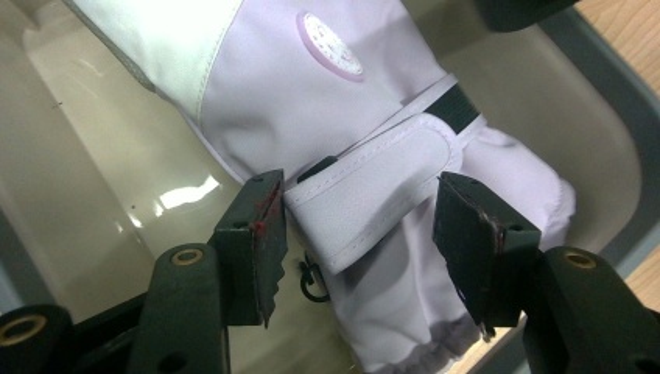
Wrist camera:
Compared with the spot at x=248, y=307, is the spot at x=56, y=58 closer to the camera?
No.

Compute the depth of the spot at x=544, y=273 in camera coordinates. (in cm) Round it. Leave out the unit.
7

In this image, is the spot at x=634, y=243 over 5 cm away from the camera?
Yes.

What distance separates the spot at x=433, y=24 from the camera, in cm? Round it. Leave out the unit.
17

